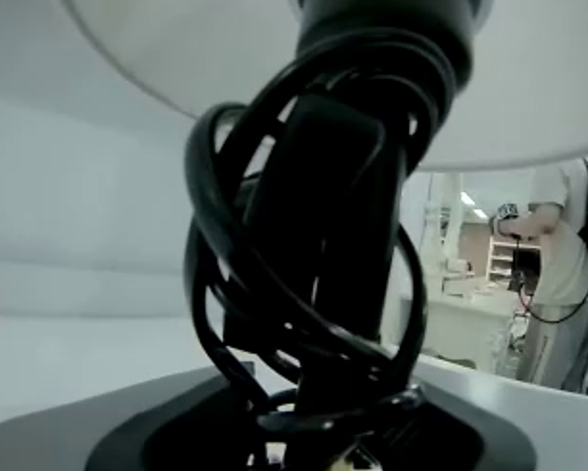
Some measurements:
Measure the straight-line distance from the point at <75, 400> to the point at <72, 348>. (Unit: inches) 3.8 inches
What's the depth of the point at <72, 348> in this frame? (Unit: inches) 10.2 inches
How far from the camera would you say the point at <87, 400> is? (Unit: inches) 7.2 inches
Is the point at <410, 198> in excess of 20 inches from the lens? Yes
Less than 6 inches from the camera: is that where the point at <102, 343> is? No
